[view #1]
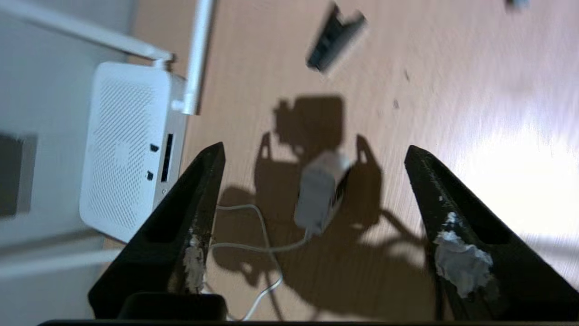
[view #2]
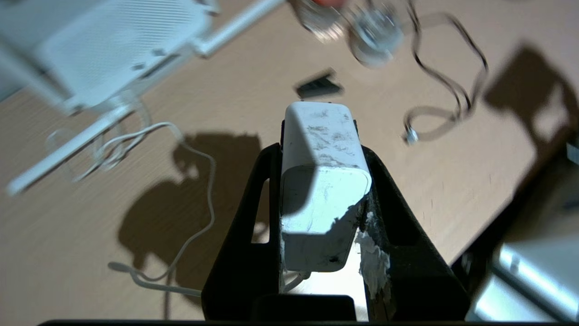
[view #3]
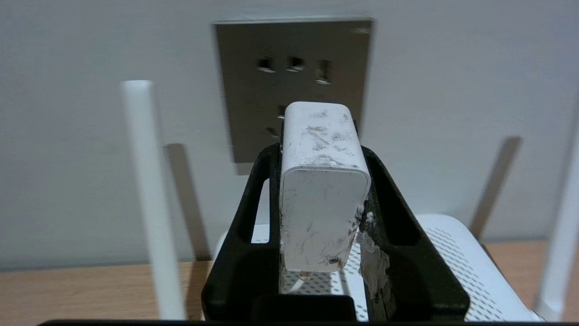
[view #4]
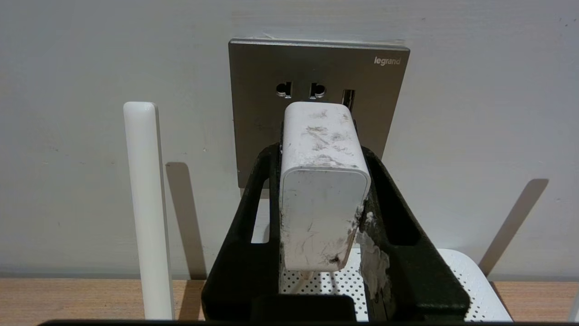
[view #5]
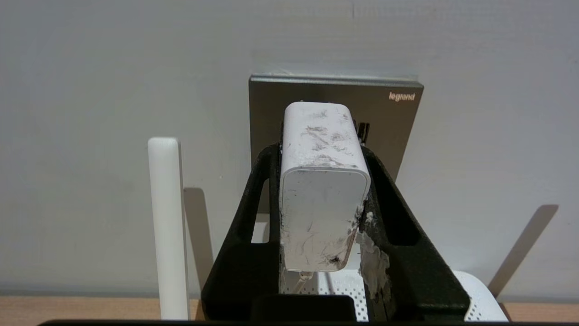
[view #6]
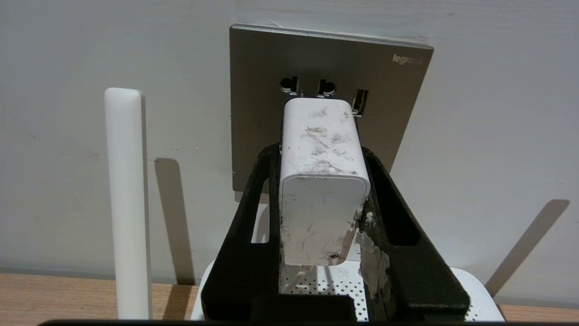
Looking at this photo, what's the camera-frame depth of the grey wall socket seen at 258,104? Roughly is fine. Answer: 6 in.
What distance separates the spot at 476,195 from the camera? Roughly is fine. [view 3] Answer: 9 in.
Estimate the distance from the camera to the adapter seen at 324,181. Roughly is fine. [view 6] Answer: 4 in.
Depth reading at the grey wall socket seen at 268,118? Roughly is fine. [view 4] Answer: 6 in.
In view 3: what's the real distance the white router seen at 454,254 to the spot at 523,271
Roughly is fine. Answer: 3 in.
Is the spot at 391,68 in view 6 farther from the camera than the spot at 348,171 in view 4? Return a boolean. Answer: True
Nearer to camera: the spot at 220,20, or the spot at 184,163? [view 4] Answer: The spot at 220,20.
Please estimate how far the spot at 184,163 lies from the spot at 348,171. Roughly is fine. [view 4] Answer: 5 in.
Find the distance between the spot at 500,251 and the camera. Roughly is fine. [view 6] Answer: 8 in.
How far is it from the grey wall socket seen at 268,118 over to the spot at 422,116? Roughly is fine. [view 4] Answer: 4 in.
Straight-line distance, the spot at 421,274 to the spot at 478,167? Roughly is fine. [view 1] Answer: 4 in.
